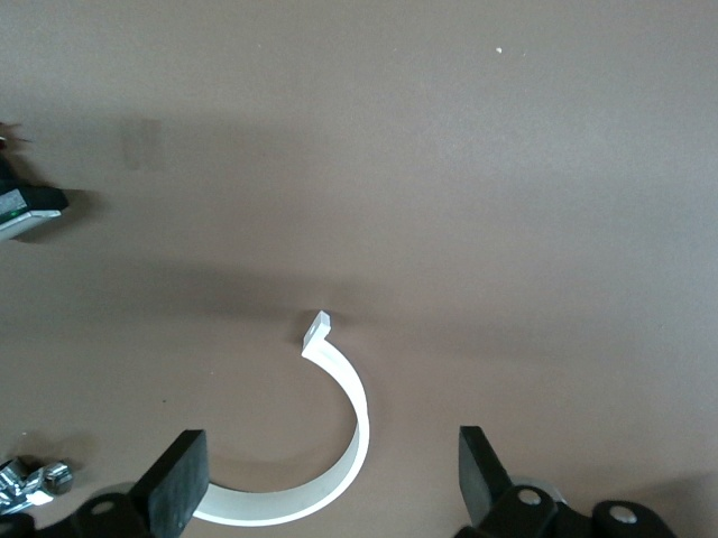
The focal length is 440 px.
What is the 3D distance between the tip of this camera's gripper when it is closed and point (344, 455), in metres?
0.189

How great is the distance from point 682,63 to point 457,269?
0.189 metres

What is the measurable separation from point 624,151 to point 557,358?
0.153 meters

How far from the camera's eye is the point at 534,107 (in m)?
0.271

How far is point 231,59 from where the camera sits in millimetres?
249

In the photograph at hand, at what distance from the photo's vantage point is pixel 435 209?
286 mm

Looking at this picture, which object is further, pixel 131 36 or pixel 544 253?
pixel 544 253

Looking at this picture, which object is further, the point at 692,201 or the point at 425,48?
the point at 692,201

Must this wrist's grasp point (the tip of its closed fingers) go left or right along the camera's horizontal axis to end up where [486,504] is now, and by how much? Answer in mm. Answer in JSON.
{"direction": "right", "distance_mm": 44}

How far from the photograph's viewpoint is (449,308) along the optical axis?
1.012ft

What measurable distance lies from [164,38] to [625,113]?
28.4 centimetres

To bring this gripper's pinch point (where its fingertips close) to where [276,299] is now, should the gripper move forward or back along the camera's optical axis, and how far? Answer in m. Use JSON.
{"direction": "forward", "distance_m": 0.131}

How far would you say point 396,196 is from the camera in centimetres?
28.1

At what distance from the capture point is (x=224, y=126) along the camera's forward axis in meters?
0.260

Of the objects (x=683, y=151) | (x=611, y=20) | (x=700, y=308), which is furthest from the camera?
(x=700, y=308)

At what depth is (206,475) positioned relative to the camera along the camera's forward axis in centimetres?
14.9

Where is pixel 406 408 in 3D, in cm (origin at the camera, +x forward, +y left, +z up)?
(33.1, -3.4, -10.3)

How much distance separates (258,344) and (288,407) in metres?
0.056

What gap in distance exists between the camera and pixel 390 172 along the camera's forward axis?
0.276 meters

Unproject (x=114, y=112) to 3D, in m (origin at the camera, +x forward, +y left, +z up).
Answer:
(0.252, 0.145, 0.094)

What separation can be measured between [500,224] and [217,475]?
0.932 feet

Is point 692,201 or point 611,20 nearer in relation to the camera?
point 611,20

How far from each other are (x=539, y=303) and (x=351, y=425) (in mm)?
166

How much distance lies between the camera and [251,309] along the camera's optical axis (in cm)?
29.6

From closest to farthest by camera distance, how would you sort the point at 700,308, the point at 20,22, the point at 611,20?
the point at 20,22 < the point at 611,20 < the point at 700,308

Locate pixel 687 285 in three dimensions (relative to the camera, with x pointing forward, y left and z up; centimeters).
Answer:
(31.8, -24.0, -0.8)

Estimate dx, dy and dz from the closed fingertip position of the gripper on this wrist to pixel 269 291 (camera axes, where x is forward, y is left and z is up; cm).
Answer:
(12.9, 5.2, 5.0)
